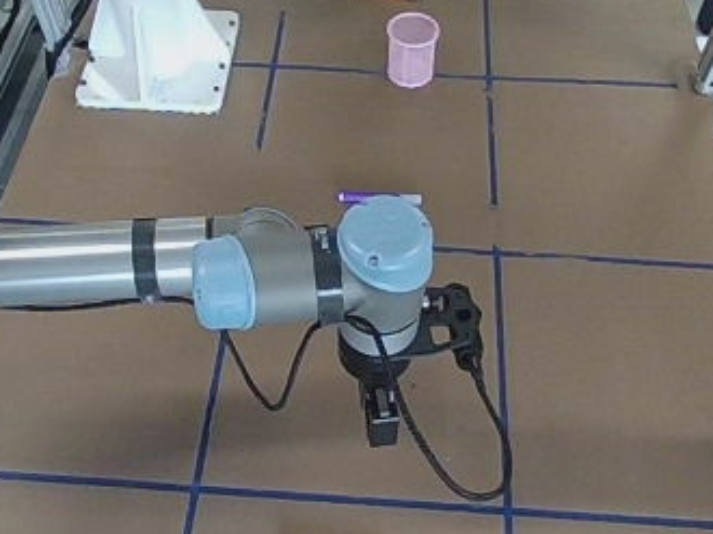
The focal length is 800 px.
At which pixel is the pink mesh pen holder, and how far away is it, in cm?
(411, 52), 141.7 cm
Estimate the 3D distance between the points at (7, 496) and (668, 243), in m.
1.021
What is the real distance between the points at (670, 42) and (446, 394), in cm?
88.2
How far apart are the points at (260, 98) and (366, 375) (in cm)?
80.7
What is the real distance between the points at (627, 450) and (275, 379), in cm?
48.3
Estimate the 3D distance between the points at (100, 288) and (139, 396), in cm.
39.3
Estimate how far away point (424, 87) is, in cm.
145.3
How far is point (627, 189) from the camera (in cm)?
131.5
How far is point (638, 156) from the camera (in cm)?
135.8
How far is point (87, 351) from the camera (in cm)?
114.3
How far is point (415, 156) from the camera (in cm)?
135.5
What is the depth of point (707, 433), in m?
1.066
